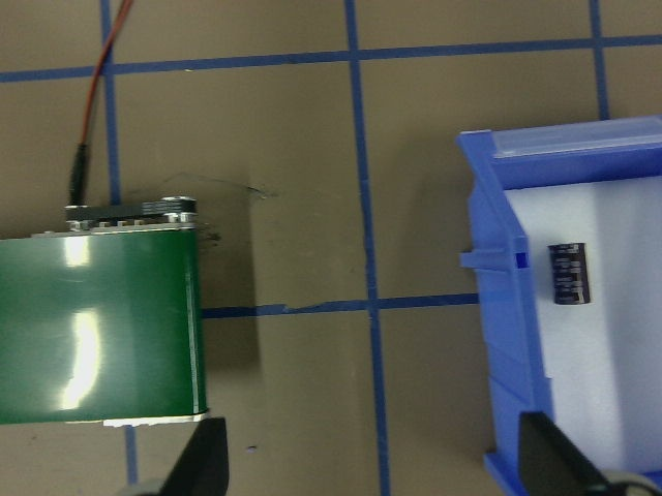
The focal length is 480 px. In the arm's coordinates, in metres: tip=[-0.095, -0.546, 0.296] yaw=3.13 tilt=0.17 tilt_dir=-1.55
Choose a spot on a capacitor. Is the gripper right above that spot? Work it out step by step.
Capacitor: at (569, 255)
Where the gripper would land: (349, 332)
Offset right in the picture ~ 0.191 m
Offset up in the picture ~ 0.068 m
Picture right, in the arm's axes = (cos(yaw), sin(yaw)) = (cos(3.13), sin(3.13)) = (-1.000, 0.012)
Picture up, in the arm's axes = (-sin(yaw), cos(yaw)) = (-0.012, -1.000)
Move = offset right * picture right + offset up * picture up = 0.191 * (-1.000, 0.012) + 0.068 * (-0.012, -1.000) = (-0.192, -0.066) m
Target = tip + move = (-0.095, -0.546) + (-0.192, -0.066) = (-0.287, -0.612) m
Distance to move = sqrt((-0.192)**2 + (-0.066)**2) = 0.203 m
Lined up (within 0.02 m)? 0.203 >= 0.02, so no
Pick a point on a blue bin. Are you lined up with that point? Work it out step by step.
Blue bin: at (622, 149)
Where the gripper would land: (349, 332)
Offset right in the picture ~ 0.232 m
Offset up in the picture ~ 0.157 m
Picture right, in the arm's axes = (cos(yaw), sin(yaw)) = (cos(3.13), sin(3.13)) = (-1.000, 0.012)
Picture up, in the arm's axes = (-sin(yaw), cos(yaw)) = (-0.012, -1.000)
Move = offset right * picture right + offset up * picture up = 0.232 * (-1.000, 0.012) + 0.157 * (-0.012, -1.000) = (-0.234, -0.154) m
Target = tip + move = (-0.095, -0.546) + (-0.234, -0.154) = (-0.329, -0.700) m
Distance to move = sqrt((-0.234)**2 + (-0.154)**2) = 0.280 m
Lined up (within 0.02 m)? 0.280 >= 0.02, so no
